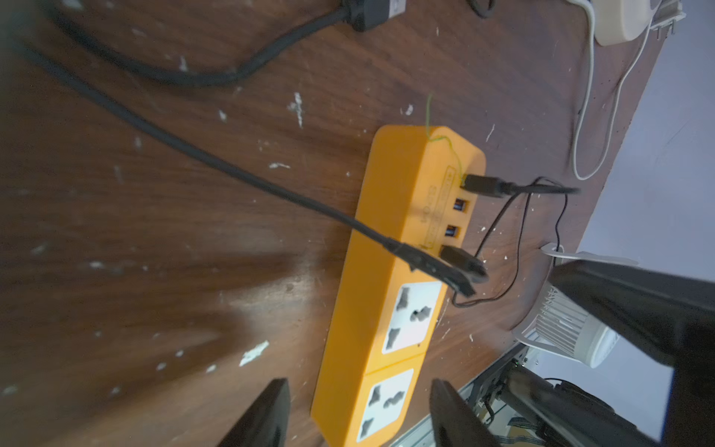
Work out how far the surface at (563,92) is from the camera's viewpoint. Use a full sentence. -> Measured from the camera, the surface at (563,92) is 22.9 centimeters away.
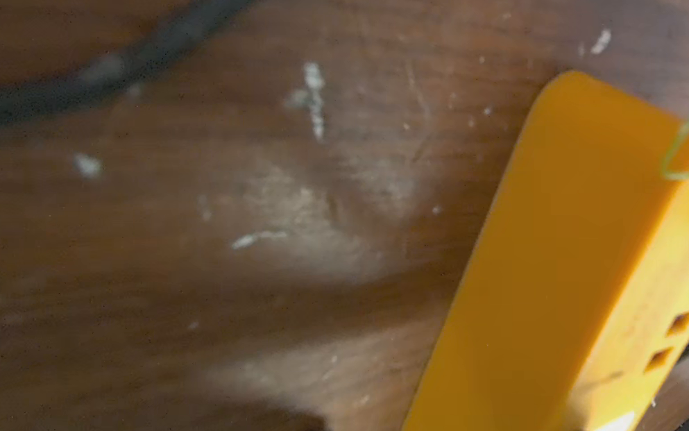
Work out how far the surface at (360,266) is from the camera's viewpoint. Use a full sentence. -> Measured from the camera, the surface at (360,266) is 8.2 centimeters away.
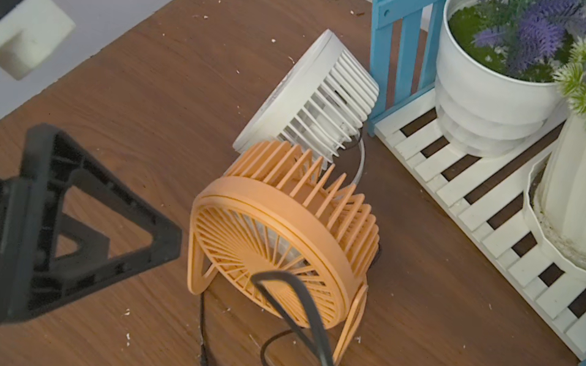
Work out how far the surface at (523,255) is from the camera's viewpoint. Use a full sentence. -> Measured from the camera, the surface at (523,255) is 35.5 centimeters away.
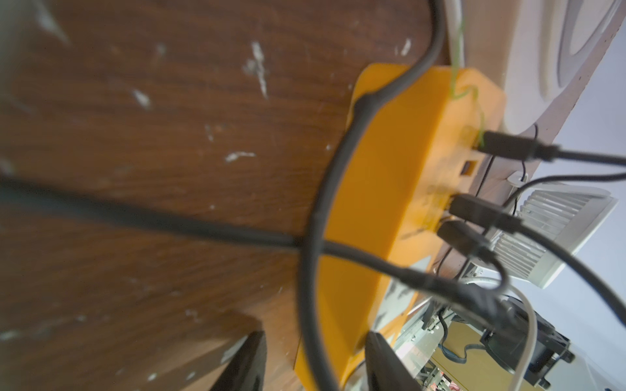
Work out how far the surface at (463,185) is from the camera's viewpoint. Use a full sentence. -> Measured from the camera, the surface at (463,185) is 9.6 centimeters away.
